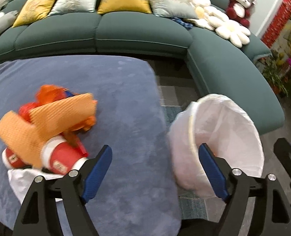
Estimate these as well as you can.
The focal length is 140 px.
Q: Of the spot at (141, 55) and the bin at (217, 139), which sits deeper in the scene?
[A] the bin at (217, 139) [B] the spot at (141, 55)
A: [B]
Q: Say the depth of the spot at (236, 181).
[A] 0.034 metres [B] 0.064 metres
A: [B]
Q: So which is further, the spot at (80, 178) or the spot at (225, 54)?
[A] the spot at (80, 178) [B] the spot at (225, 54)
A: [B]
